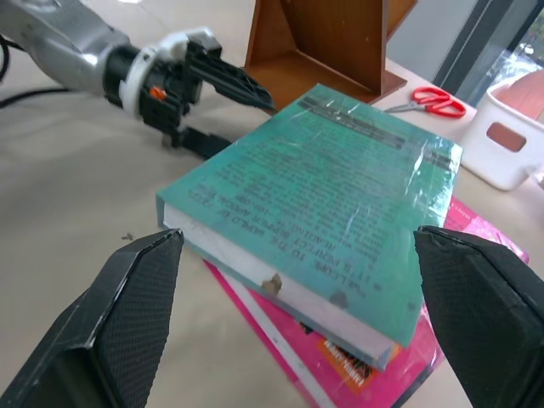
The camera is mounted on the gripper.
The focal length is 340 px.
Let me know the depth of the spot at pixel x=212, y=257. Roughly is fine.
About 23 centimeters from the camera.
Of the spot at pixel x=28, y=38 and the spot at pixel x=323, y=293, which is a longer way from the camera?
That would be the spot at pixel x=28, y=38.
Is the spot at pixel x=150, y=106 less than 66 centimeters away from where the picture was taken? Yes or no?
Yes.
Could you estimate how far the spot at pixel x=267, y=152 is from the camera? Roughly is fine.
The depth is 27 centimeters.
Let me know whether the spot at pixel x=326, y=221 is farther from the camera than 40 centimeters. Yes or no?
No.
